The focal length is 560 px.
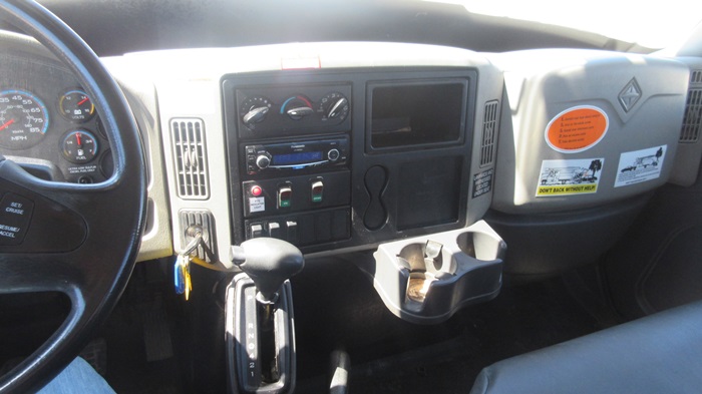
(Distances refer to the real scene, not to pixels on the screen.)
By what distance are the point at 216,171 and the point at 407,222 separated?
537 mm

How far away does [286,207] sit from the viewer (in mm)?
1326

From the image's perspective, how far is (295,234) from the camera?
1.36 m

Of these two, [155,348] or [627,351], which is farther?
[155,348]

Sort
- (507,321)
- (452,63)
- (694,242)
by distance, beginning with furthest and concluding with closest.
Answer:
1. (507,321)
2. (694,242)
3. (452,63)

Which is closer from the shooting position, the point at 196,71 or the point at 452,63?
the point at 196,71

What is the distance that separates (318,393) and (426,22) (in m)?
1.29

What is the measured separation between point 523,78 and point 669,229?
2.93ft

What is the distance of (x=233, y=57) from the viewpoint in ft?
3.79

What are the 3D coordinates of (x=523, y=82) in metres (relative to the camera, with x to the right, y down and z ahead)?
(0.45, -0.30, 1.44)

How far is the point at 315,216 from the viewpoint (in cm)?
137

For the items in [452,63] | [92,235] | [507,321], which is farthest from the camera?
[507,321]

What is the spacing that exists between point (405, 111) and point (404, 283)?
0.45 m

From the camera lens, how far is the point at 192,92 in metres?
1.16

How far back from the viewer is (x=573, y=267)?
1.96 meters

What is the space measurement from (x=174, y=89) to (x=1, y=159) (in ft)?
1.31

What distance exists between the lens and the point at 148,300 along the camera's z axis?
6.39ft

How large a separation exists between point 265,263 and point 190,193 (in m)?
0.25

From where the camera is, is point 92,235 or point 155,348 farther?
point 155,348

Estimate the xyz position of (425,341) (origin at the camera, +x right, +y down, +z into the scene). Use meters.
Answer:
(0.27, 0.52, 2.00)

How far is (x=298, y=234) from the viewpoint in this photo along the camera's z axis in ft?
4.50

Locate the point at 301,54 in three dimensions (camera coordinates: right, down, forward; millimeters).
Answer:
(-108, -309, 1204)

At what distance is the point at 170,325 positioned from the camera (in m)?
1.93
